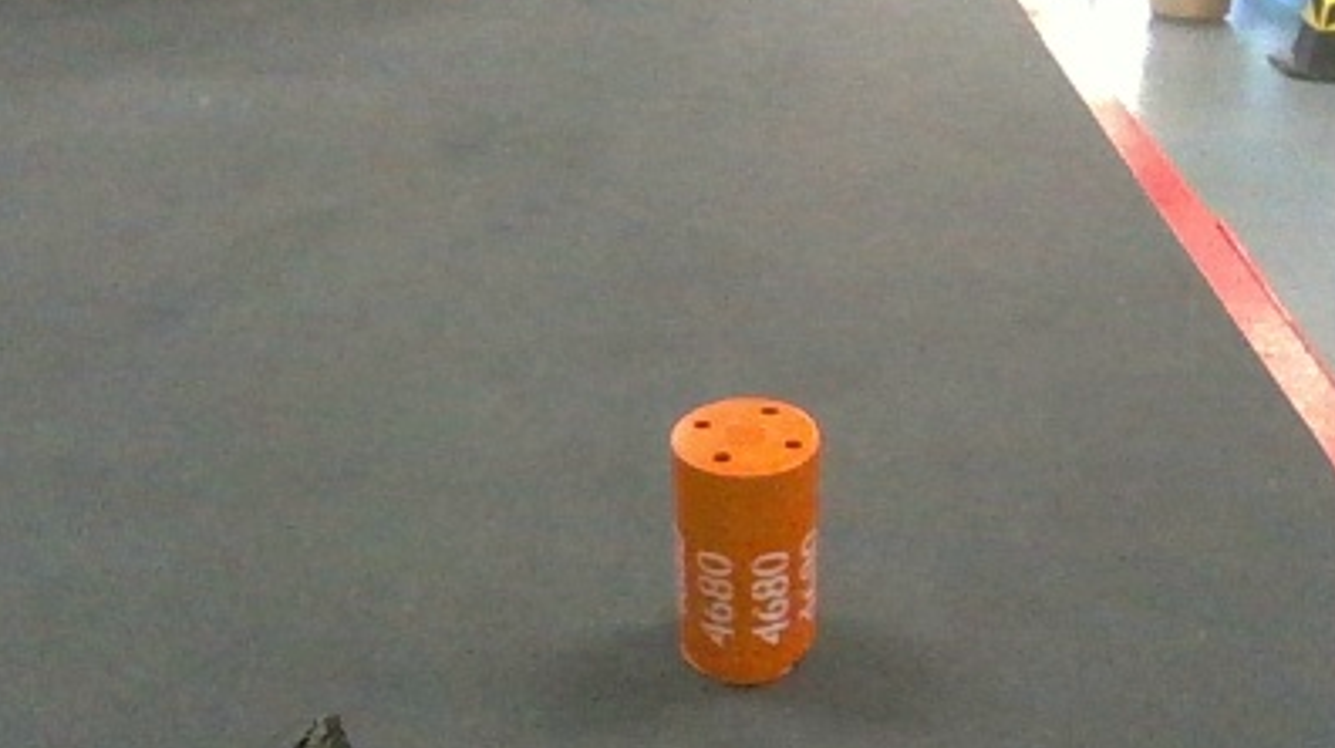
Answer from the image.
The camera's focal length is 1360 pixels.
Would the orange cap at 746,453 make it through a 8 cm-wide passage?
Yes.
